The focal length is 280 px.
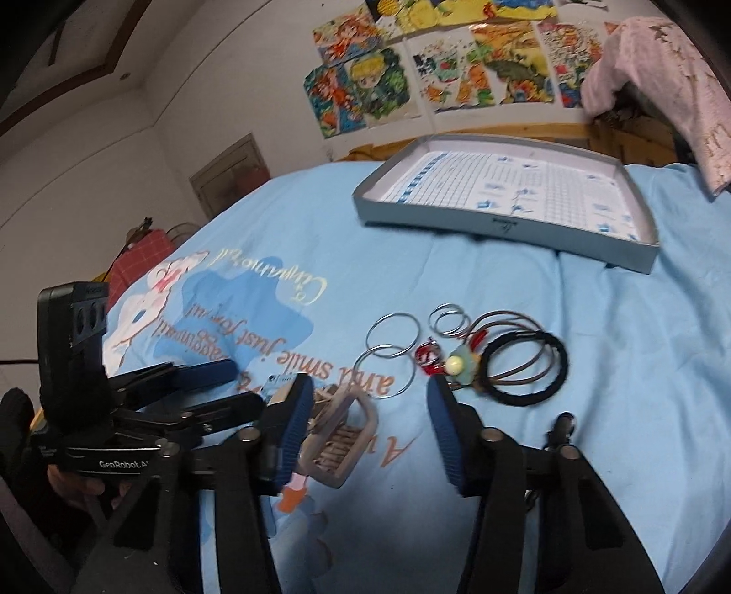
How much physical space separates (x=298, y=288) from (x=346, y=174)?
0.765 ft

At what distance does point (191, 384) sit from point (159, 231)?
2.108 metres

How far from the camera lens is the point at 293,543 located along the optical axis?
0.345ft

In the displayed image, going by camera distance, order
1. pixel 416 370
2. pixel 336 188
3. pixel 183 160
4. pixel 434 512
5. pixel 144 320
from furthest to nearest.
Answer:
pixel 183 160 → pixel 336 188 → pixel 144 320 → pixel 416 370 → pixel 434 512

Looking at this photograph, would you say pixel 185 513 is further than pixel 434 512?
No

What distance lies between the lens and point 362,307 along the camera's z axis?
0.255 m

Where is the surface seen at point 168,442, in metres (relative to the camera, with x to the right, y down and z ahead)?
(-0.064, 0.043, 0.065)

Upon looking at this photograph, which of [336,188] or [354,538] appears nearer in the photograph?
[354,538]

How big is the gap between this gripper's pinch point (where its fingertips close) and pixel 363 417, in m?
0.050

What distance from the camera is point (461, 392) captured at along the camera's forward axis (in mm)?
160

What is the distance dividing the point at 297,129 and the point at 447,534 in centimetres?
157.5

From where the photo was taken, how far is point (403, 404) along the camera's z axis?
0.548ft

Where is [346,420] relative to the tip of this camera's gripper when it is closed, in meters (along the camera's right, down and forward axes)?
(-0.014, 0.035, 0.039)

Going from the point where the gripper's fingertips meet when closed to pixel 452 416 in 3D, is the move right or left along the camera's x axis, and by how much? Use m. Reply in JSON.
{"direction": "right", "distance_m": 0.027}

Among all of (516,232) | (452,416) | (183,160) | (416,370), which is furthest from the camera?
(183,160)

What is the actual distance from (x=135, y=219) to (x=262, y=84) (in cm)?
143.0

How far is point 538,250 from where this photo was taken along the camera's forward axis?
22.8 cm

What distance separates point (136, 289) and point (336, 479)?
0.502 m

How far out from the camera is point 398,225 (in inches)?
12.86

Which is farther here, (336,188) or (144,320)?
(336,188)

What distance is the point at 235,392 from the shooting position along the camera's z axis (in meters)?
0.205

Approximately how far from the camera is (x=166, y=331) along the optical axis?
0.269 meters

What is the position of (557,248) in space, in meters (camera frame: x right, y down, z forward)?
(0.178, -0.055, 0.215)

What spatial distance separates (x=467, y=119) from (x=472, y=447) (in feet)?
3.916

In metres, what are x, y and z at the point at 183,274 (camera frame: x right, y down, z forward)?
(-0.276, -0.050, 0.354)

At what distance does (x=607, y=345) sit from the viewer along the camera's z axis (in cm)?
12.7

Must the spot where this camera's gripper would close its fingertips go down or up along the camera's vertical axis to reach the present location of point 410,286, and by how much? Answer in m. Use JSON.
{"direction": "up", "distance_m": 0.056}
